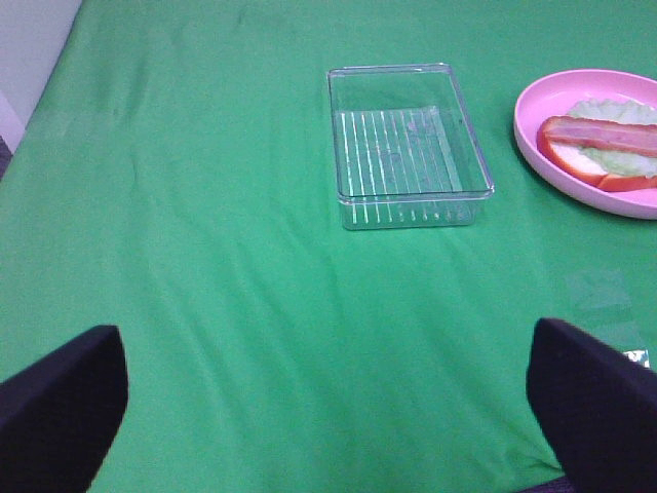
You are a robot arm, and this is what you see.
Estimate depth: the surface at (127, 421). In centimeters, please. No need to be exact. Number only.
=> 35
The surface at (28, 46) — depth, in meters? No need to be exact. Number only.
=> 0.57
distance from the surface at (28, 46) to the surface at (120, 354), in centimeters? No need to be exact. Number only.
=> 58
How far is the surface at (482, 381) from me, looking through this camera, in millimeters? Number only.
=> 372
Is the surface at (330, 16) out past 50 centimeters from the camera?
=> yes
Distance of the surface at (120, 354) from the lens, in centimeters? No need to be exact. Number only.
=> 12
